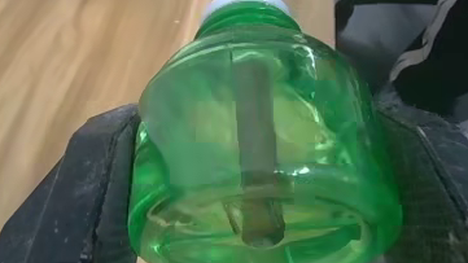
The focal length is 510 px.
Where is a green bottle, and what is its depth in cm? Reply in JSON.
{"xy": [265, 187], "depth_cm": 6.9}
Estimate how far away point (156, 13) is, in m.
0.356
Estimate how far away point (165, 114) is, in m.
0.082
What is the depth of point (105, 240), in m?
0.065
